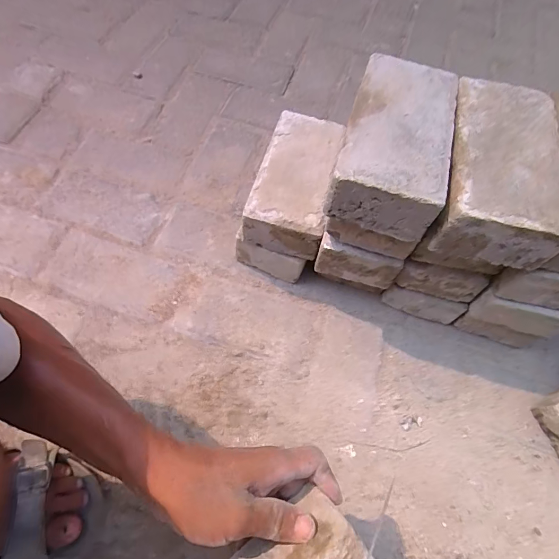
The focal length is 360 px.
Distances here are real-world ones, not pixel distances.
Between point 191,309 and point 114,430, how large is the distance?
0.920 feet

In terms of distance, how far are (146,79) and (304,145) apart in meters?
0.412

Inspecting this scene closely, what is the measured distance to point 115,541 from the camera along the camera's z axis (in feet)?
1.321

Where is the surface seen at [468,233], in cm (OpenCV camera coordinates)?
(17.7, -4.3, 33.4)

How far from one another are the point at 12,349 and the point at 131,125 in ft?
1.752

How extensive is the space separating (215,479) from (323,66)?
0.781 meters

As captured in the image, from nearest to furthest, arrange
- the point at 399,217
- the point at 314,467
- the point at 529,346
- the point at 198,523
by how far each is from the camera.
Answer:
the point at 198,523
the point at 314,467
the point at 399,217
the point at 529,346

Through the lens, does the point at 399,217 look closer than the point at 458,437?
Yes

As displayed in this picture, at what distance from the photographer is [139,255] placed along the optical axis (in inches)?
21.91

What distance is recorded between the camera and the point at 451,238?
344mm

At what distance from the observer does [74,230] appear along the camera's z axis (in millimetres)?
566

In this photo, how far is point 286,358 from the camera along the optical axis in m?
0.506

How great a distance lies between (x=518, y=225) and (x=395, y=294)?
0.211 meters

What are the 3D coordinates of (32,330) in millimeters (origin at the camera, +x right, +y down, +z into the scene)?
(-206, 42, 298)

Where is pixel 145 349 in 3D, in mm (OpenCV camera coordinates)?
(-191, 100, 511)

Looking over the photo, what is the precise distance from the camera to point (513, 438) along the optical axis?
476 millimetres

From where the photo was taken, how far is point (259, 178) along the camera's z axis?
1.525 feet

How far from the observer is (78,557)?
0.380 m

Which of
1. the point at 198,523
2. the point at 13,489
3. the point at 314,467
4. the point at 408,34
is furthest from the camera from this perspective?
the point at 408,34

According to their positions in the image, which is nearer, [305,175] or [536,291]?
[536,291]

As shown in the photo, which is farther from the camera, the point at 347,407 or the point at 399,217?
the point at 347,407

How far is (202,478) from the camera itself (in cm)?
23.5

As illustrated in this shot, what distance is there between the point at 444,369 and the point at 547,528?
21.2cm
